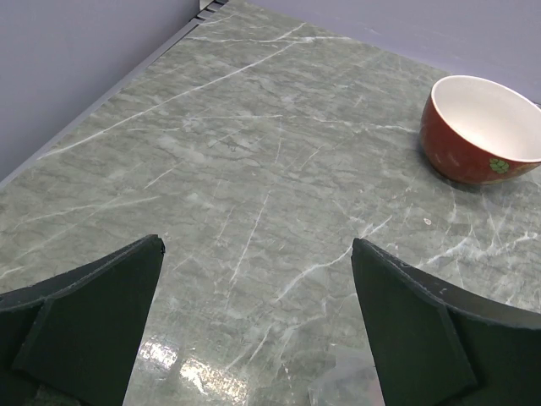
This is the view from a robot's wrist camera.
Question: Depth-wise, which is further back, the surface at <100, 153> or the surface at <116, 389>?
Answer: the surface at <100, 153>

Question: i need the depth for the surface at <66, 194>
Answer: about 10.0in

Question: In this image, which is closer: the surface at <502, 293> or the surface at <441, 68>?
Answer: the surface at <502, 293>

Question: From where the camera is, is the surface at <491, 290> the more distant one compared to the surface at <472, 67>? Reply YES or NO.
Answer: NO

